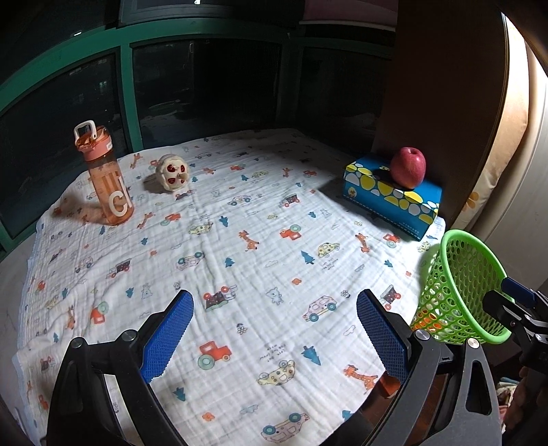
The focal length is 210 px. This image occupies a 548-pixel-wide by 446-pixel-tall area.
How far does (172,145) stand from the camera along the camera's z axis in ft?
1.93

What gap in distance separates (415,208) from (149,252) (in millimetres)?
509

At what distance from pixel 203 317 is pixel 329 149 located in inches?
26.75

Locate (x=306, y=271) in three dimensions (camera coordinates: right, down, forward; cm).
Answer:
(5.2, 6.0, 32.8)

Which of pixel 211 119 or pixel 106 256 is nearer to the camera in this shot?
pixel 106 256

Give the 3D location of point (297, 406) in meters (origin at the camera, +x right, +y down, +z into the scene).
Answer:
(0.027, 0.196, 0.179)

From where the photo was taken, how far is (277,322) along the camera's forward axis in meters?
0.26

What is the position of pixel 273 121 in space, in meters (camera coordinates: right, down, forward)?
(0.002, -0.482, 0.819)

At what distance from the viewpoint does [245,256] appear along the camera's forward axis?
0.34m

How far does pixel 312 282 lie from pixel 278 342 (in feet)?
0.35

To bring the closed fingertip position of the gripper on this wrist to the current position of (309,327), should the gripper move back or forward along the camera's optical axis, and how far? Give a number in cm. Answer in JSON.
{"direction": "forward", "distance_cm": 12.8}

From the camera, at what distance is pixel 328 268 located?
13.06 inches

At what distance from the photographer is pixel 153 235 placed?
0.36 metres

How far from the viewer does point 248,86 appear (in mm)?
645

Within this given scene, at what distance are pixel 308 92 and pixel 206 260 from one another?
775mm

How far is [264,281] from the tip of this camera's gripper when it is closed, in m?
0.18

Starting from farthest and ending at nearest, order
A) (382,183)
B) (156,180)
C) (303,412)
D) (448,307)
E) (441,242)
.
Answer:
(156,180) → (382,183) → (441,242) → (448,307) → (303,412)

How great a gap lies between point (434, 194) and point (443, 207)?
3.96 inches

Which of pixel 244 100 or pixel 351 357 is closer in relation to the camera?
pixel 351 357

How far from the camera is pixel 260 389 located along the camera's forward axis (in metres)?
0.20

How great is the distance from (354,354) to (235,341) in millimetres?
154

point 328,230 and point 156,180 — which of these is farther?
point 156,180

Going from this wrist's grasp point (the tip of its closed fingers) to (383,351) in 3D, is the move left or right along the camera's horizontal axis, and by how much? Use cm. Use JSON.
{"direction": "right", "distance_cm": 5.0}

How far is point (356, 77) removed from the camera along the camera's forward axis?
1.767ft

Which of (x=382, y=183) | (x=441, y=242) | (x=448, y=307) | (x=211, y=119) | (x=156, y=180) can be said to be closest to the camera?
(x=448, y=307)

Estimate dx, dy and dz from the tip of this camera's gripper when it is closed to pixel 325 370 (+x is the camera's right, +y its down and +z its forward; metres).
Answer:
(0.064, 0.131, 0.082)

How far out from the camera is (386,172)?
41.9cm
